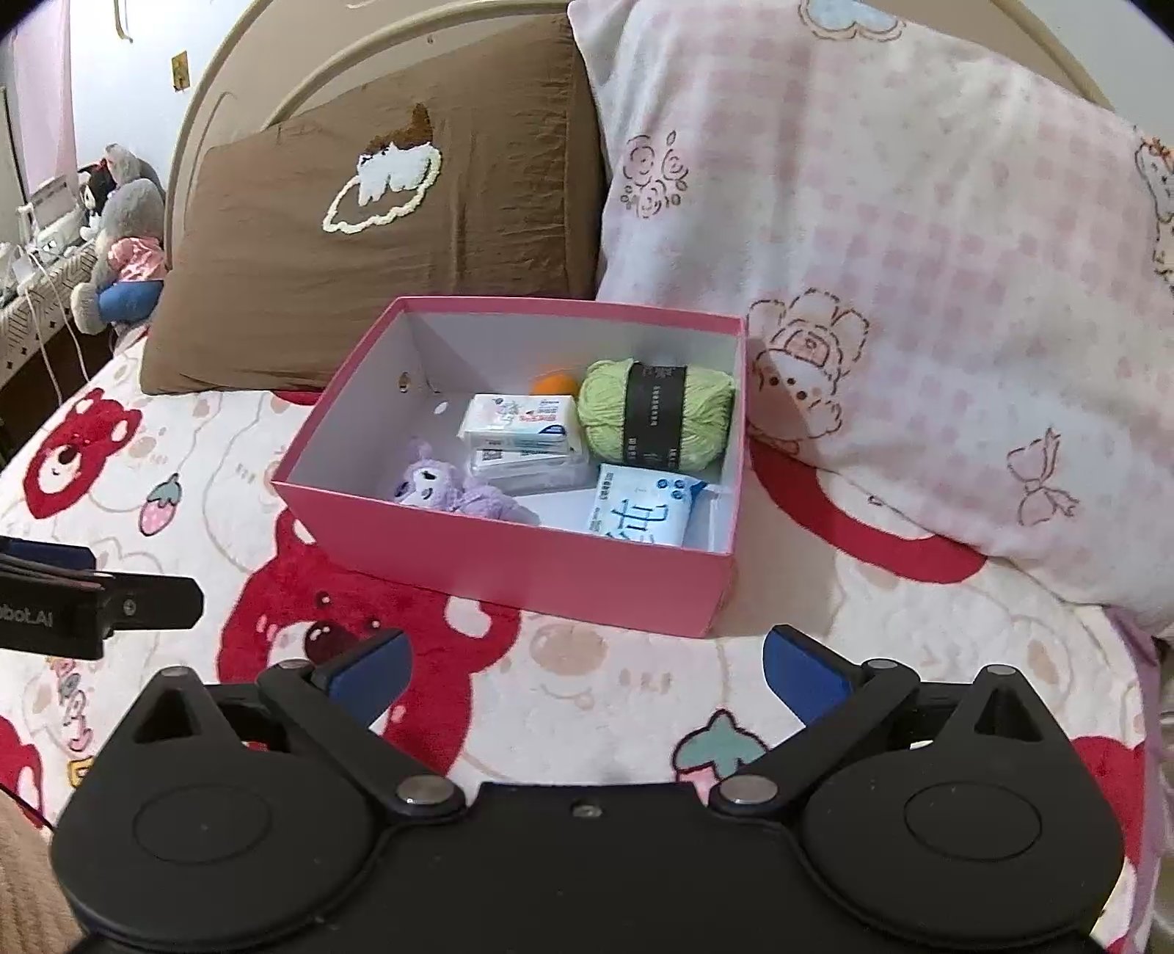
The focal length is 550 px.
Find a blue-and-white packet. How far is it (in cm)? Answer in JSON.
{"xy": [643, 514], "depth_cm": 36.6}
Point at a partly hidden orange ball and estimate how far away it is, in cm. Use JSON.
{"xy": [555, 384], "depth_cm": 43.4}
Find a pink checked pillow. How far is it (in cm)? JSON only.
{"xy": [918, 257], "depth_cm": 29.2}
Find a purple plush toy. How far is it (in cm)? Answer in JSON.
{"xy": [456, 492], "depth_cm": 37.7}
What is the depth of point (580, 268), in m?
0.435
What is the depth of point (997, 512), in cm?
32.3
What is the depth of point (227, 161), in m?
0.515
